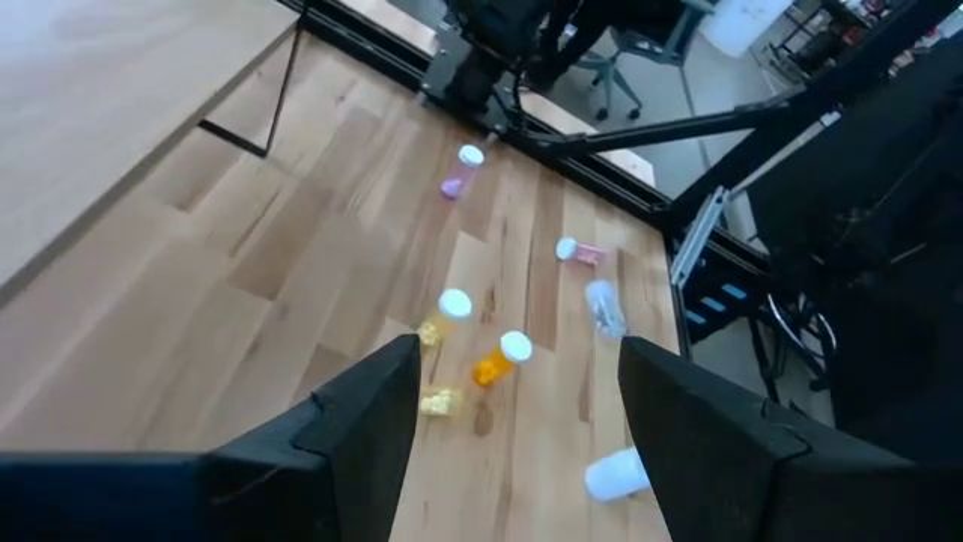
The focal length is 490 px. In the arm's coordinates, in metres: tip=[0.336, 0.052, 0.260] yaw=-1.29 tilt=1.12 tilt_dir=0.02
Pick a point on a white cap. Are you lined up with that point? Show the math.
White cap: at (516, 345)
Spot straight below the gripper: below the picture
Offset right in the picture ≈ 0.129 m
Offset up in the picture ≈ 0.163 m
Picture right, in the arm's axes = (cos(yaw), sin(yaw)) = (cos(-1.29), sin(-1.29)) = (0.277, -0.961)
Picture up, in the arm's axes = (-sin(yaw), cos(yaw)) = (0.961, 0.277)
Move = offset right × picture right + offset up × picture up = 0.129 × (0.277, -0.961) + 0.163 × (0.961, 0.277) = (0.192, -0.079) m
New position = tip + move = (0.336, 0.052) + (0.192, -0.079) = (0.528, -0.027) m
Distance to move = √(0.192² + (-0.079)²) = 0.208 m
Lined up (within 0.02 m)? 0.208 ≥ 0.02, so no
